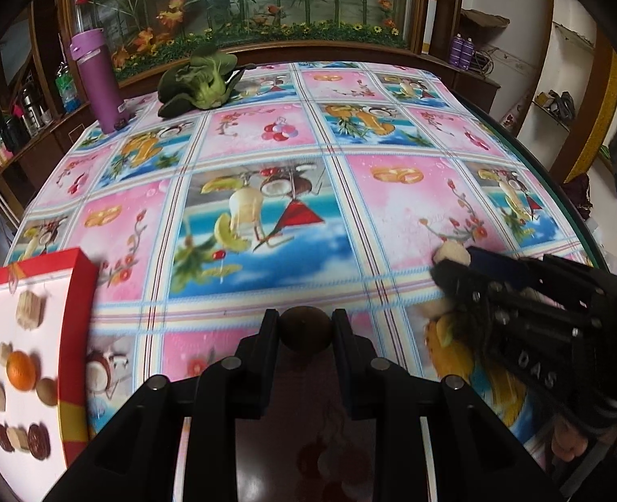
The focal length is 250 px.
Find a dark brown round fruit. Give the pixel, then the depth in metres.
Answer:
(305, 328), 0.101 metres

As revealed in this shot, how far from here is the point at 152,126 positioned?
0.282 meters

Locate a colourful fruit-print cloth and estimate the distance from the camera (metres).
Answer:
(387, 214), 0.177 metres

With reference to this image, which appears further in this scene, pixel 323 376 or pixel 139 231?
pixel 139 231

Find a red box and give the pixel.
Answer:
[78, 336]

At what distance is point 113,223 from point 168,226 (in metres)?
0.066

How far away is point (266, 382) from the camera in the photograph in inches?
2.76

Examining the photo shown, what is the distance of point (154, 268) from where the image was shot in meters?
0.146

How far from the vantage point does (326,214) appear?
17.5 centimetres

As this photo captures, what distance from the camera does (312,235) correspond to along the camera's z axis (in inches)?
6.46

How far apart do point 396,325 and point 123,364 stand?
163 millimetres

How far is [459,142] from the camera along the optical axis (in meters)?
0.261

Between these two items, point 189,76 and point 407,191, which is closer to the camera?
point 407,191

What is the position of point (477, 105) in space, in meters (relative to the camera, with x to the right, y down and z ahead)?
(1.021, -0.876, 1.036)

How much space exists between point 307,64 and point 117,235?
455mm

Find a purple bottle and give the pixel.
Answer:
[98,82]

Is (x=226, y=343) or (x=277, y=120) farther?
(x=277, y=120)

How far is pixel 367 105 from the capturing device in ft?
0.998

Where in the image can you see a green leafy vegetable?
[203,83]

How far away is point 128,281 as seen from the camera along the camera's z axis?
0.140 metres

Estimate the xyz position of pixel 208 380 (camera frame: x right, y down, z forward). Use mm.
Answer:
(-29, 38, 62)

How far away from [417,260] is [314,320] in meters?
0.090
